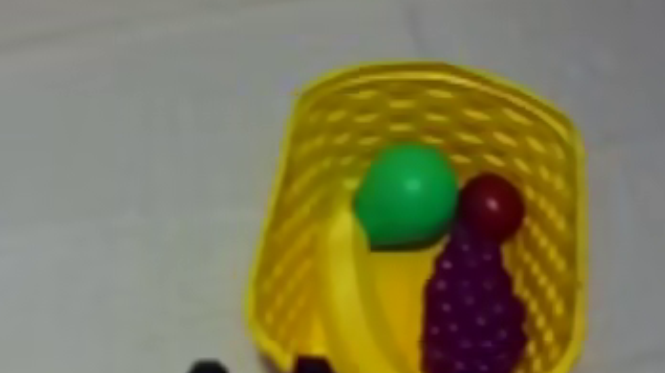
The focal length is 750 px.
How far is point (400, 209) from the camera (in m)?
0.47
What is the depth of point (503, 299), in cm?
42.3
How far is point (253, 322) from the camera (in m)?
0.36
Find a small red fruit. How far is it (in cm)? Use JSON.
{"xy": [490, 209], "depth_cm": 46.8}
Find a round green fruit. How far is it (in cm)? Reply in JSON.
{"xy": [407, 196], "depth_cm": 46.6}
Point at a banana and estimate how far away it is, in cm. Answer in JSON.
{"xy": [356, 301], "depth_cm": 44.8}
